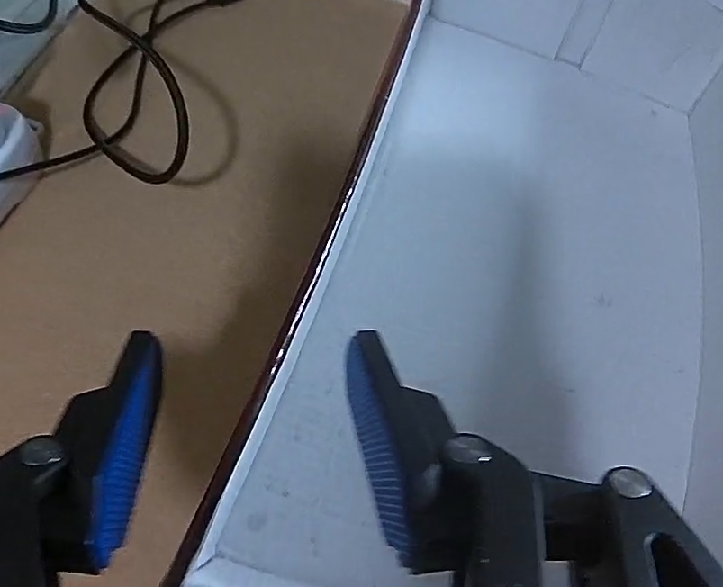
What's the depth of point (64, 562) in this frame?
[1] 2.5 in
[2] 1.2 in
[1]
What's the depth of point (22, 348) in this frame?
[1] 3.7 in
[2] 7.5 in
[2]
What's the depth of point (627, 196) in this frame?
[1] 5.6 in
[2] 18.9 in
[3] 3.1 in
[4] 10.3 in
[4]
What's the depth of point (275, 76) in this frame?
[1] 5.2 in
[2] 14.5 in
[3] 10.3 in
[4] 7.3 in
[3]
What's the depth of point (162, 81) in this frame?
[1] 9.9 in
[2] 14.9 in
[1]
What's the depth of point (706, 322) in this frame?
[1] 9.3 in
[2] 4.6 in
[1]
